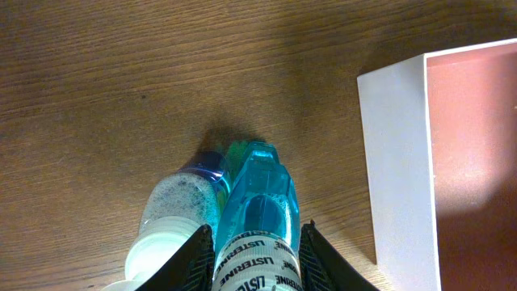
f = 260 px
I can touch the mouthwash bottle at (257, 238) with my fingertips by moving 0.0 cm to the right, 0.4 cm up and 0.4 cm back.
